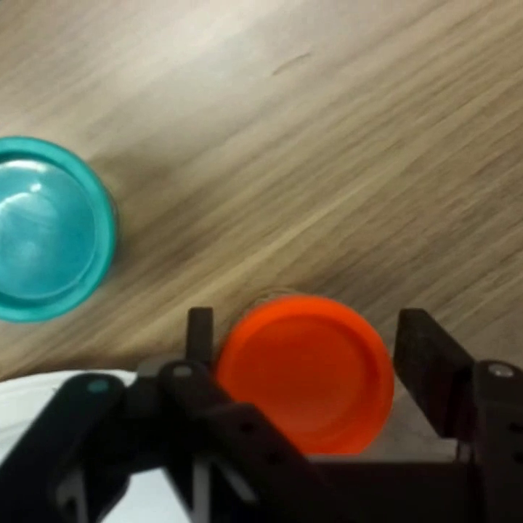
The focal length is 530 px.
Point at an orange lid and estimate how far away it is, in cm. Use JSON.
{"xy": [303, 362], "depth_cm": 15.2}
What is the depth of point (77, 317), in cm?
20.4
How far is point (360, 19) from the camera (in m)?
0.188
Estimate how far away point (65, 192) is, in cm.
14.7
